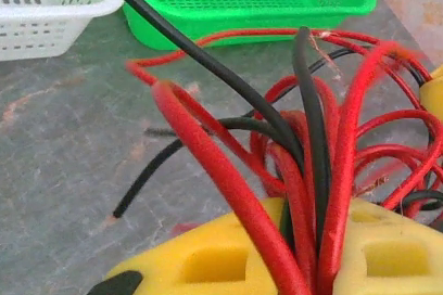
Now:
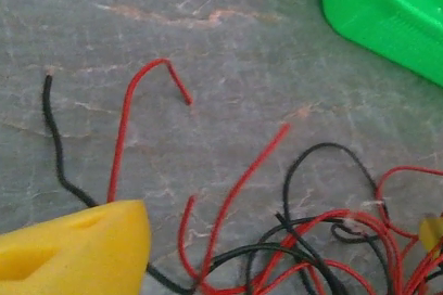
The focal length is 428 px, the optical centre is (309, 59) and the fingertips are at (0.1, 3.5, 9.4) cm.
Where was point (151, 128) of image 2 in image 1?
out of view
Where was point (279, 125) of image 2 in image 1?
[113, 179]
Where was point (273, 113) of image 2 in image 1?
[103, 171]
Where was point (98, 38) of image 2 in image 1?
out of view
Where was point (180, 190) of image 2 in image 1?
out of view
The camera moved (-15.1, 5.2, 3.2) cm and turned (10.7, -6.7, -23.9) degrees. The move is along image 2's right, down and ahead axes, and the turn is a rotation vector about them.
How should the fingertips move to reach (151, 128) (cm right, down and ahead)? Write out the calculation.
In image 1: out of view, so can't triangulate
Estimated depth ≈ 27.4 cm
Right of the camera = (x - centre x) × depth / focal length = (151 - 309) × 27.4 / 428 = -10.1 cm
Down from the camera = (y - centre y) × depth / focal length = (128 - 59) × 27.4 / 428 = 4.4 cm
From the fingertips = (right, down, depth) - fingertips = (-10.1, 4.4, 27.4) - (0.1, 3.5, 9.4) = (-10.2, 0.9, 18.0) cm
If I closed now, would that point be between the fingertips? no
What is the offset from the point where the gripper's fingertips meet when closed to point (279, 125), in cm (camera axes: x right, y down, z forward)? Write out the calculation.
In image 1: (113, 179)
Lens distortion: small
Corrected for the turn = (113, 179) rotated by (-10.7, 6.7, 23.9) degrees = (114, 177)
Shift in x = 114 - 279 = -165 px
Pixels from centre = 114 - 309 = -195 px
Depth = (focal length × move right - pixels from centre × move ahead) / shift = (428 × (-15.1) - (-195) × 3.2) / (-165) = (-6462.8 - (-624)) / (-165) = -5838.8 / (-165) = 35.4 cm
Right of the camera = (x - centre x) × depth / focal length = (279 - 309) × 35.4 / 428 = -2.5 cm
Down from the camera = (y - centre y) × depth / focal length = (125 - 59) × 35.4 / 428 = 5.5 cm
From the fingertips = (right, down, depth) - fingertips = (-2.5, 5.5, 35.4) - (0.1, 3.5, 9.4) = (-2.6, 2.0, 26.0) cm
If I closed now, would that point be between the fingertips? no
